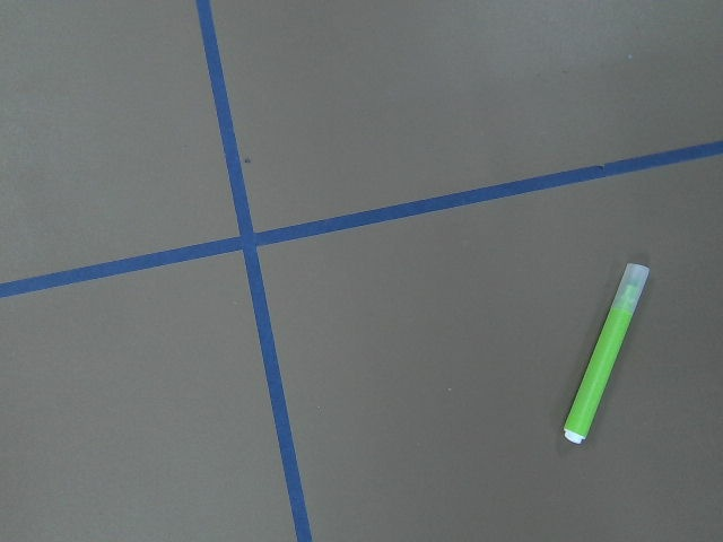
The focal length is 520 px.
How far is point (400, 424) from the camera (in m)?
0.38
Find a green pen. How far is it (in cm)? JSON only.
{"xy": [581, 417], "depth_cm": 36.6}
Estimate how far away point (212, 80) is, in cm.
39.4
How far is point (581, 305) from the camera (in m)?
0.39
